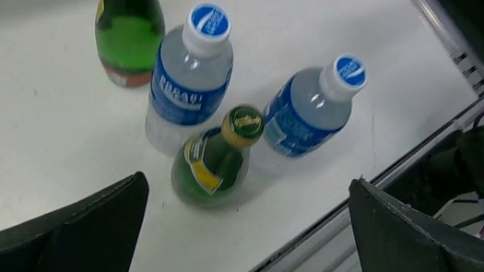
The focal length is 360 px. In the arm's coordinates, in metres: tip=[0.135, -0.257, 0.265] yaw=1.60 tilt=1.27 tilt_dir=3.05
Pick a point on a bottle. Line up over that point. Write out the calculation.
Bottle: at (128, 20)
Going straight down, the gripper lands at: (166, 241)
Error right in the picture ≈ -0.066 m
Error up in the picture ≈ 0.172 m
Picture right, in the arm's axes = (cos(yaw), sin(yaw)) = (cos(1.60), sin(1.60)) = (-0.029, 1.000)
Picture up, in the arm's axes = (-sin(yaw), cos(yaw)) = (-1.000, -0.029)
Move = error right * picture right + error up * picture up = -0.066 * (-0.029, 1.000) + 0.172 * (-1.000, -0.029) = (-0.170, -0.071) m
Target = tip + move = (0.135, -0.257) + (-0.170, -0.071) = (-0.035, -0.328) m
Length of the move = sqrt((-0.170)^2 + (-0.071)^2) = 0.184 m
Lined up to begin with (within 0.02 m)? 0.184 >= 0.02, so no
